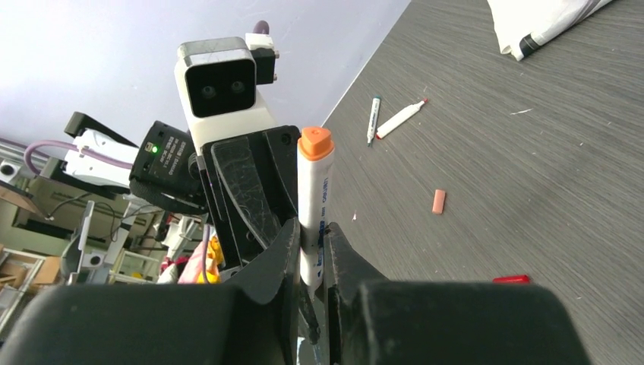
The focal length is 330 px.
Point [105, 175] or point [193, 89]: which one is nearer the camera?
point [193, 89]
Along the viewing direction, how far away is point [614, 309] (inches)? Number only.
10.0
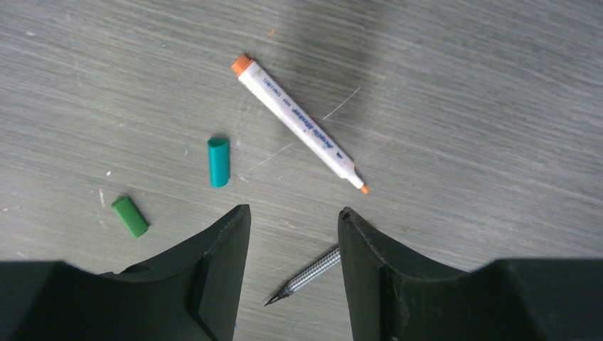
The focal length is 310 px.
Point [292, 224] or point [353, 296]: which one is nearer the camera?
point [353, 296]
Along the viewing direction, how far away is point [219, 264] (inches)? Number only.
3.6
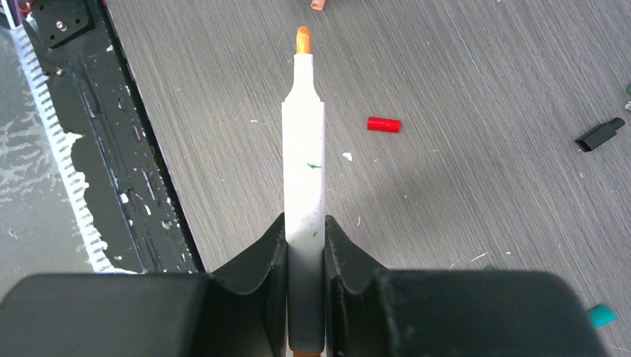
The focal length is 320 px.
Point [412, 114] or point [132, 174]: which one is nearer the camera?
point [412, 114]
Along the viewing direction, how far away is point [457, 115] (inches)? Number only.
11.7
